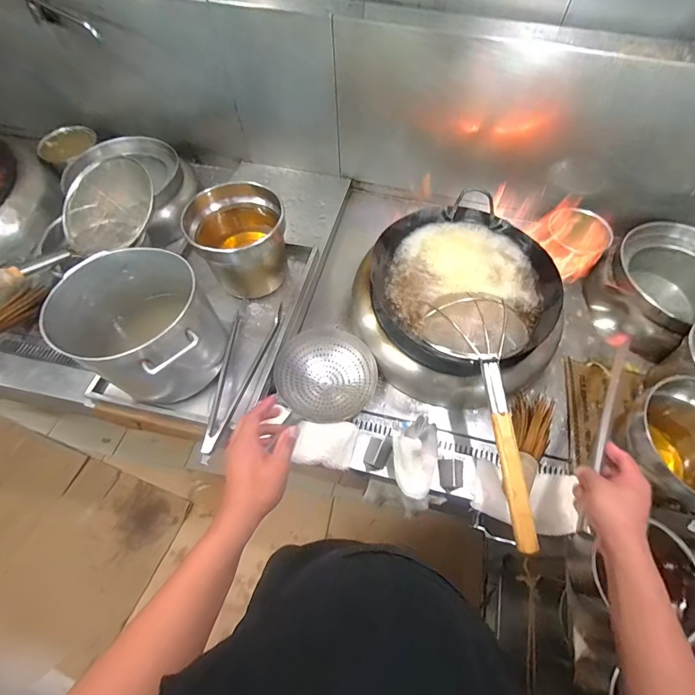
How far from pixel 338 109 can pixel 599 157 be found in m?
0.732

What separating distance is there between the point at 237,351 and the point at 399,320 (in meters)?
0.401

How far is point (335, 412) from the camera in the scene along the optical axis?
2.933 ft

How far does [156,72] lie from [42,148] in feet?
1.408

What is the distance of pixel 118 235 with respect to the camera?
977 mm

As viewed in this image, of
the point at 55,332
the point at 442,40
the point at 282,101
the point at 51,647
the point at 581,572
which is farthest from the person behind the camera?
the point at 51,647

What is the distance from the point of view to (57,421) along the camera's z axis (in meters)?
1.634

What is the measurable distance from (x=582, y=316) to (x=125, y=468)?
5.622ft

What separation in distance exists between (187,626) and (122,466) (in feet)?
4.368

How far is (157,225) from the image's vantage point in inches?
43.65

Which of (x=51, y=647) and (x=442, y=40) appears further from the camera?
(x=51, y=647)

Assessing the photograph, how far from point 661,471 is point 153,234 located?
1338 mm

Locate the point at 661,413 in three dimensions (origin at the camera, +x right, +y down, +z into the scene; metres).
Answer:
(0.682, 0.143, 0.783)

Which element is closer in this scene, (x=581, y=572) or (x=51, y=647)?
(x=581, y=572)

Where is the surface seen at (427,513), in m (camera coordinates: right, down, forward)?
(0.307, 0.616, 1.434)

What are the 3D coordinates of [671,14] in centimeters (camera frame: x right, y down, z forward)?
(71.7, -73.7, 74.4)

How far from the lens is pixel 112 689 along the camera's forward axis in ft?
1.318

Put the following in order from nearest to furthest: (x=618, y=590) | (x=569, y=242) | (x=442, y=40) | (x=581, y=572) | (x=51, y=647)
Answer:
(x=618, y=590)
(x=581, y=572)
(x=569, y=242)
(x=442, y=40)
(x=51, y=647)

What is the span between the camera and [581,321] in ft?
3.338

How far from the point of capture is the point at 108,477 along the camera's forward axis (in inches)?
60.82

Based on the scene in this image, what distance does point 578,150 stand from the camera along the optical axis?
93.5cm

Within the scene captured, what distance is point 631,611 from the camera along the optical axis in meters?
0.413

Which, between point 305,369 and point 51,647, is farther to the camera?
point 51,647
